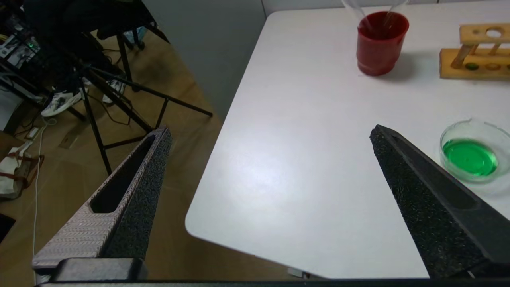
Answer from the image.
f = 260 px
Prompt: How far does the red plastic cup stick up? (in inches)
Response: 3.8

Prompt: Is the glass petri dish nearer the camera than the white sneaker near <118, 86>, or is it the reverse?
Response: glass petri dish

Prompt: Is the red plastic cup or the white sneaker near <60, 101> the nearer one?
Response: red plastic cup

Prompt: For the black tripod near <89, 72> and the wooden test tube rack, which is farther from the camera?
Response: black tripod

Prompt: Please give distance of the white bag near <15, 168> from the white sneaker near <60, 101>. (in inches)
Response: 26.0

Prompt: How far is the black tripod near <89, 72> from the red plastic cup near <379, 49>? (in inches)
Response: 50.0

